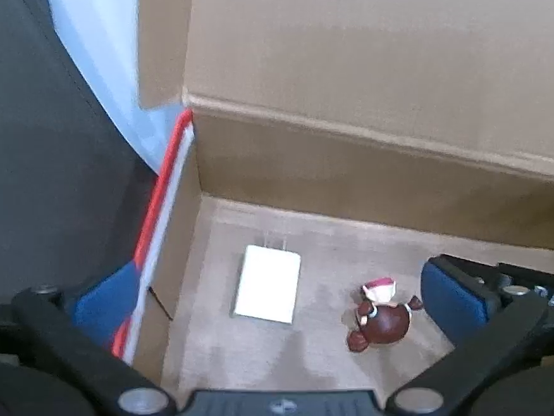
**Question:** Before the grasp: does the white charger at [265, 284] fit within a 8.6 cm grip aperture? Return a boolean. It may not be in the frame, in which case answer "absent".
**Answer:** True.

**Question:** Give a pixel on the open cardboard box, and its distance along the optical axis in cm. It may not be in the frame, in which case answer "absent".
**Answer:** [476, 164], 25.5 cm

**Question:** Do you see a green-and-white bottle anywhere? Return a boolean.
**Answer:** False

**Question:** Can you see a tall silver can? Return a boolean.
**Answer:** False

